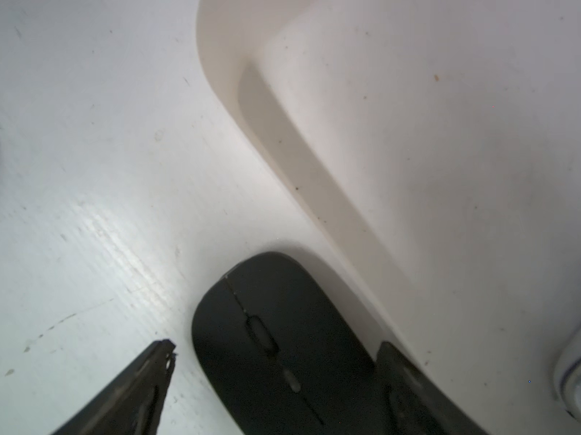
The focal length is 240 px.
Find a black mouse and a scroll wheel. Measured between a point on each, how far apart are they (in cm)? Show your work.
Black mouse: pixel (286, 363), depth ≈ 9.6 cm
Scroll wheel: pixel (257, 330), depth ≈ 9.7 cm
Difference in the image plane ≈ 1.7 cm
Depth difference = 9.7 - 9.6 = 0.1 cm
Straight-line distance = sqrt(difference in the image plane^2 + depth difference^2) = sqrt(1.7^2 + 0.1^2) = 1.7 cm
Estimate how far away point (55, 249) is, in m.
0.105
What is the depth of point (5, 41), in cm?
10.0
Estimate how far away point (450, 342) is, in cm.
11.8
